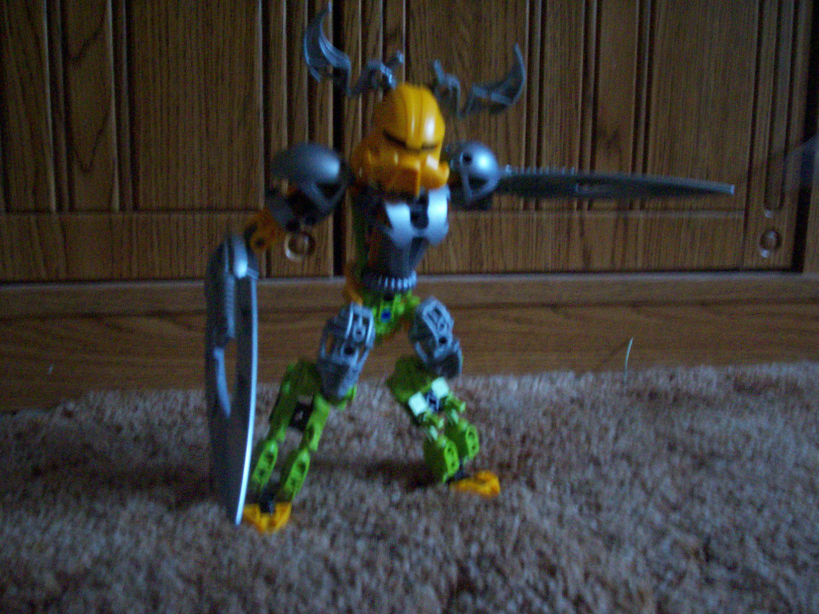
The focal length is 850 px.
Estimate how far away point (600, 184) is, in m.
0.367
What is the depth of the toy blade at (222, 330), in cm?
36.0
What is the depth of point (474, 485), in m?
0.404
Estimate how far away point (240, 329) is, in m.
0.355
